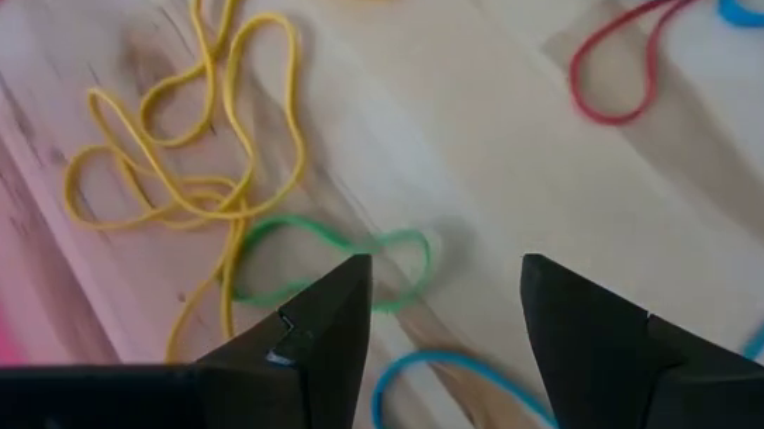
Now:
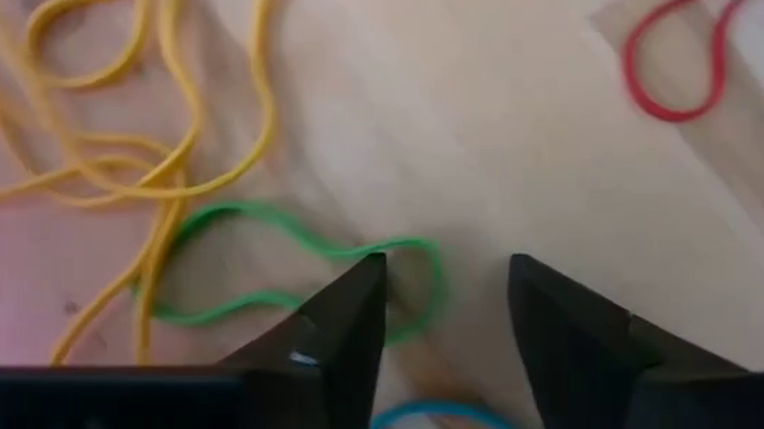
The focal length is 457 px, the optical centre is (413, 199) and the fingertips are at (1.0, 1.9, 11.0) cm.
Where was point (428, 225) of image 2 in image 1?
[423, 222]
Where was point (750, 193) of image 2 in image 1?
[684, 176]
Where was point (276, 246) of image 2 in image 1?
[313, 246]
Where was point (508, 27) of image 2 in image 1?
[475, 64]
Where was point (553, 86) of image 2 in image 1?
[514, 106]
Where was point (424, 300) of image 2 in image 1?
[421, 276]
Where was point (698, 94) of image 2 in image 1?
[635, 99]
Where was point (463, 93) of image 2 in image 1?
[444, 120]
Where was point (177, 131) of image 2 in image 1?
[240, 170]
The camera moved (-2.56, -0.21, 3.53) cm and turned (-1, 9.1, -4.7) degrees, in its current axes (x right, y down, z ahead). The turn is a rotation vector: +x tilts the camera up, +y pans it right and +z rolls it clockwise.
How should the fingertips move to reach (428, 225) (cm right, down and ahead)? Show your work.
Match in image 1: (423, 222)
Lens distortion: small
Without the rotation = (423, 222) rotated by (1, -9.1, 4.7) degrees = (349, 212)
Parallax in x = 349 - 428 = -79 px
Pixels from centre = 349 - 413 = -64 px
Depth = (focal length * move right - pixels from centre * move ahead) / parallax = (457 * (-2.56) - (-64) * 3.53) / (-79) = (-1169.92 - (-225.92)) / (-79) = -944 / (-79) = 11.9 cm
Right of the camera = (x - centre x) * depth / focal length = (428 - 413) * 11.9 / 457 = 0.4 cm
Down from the camera = (y - centre y) * depth / focal length = (225 - 199) * 11.9 / 457 = 0.7 cm
Offset = (right, down, depth) - fingertips = (0.4, 0.7, 11.9) - (1.0, 1.9, 11.0) = (-0.6, -1.2, 0.9) cm
Would closing now pinch that exact spot? maybe
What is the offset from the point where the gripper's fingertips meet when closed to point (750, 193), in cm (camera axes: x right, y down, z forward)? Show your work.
Match in image 1: (684, 176)
Lens distortion: small
Without the rotation = (684, 176) rotated by (1, -9.1, 4.7) degrees = (595, 188)
Parallax in x = 595 - 750 = -155 px
Pixels from centre = 595 - 413 = 182 px
Depth = (focal length * move right - pixels from centre * move ahead) / parallax = (457 * (-2.56) - 182 * 3.53) / (-155) = (-1169.92 - 642.46) / (-155) = -1812.38 / (-155) = 11.7 cm
Right of the camera = (x - centre x) * depth / focal length = (750 - 413) * 11.7 / 457 = 8.6 cm
Down from the camera = (y - centre y) * depth / focal length = (193 - 199) * 11.7 / 457 = -0.2 cm
Offset = (right, down, depth) - fingertips = (8.6, -0.2, 11.7) - (1.0, 1.9, 11.0) = (7.6, -2.1, 0.7) cm
Would closing now pinch that exact spot? no
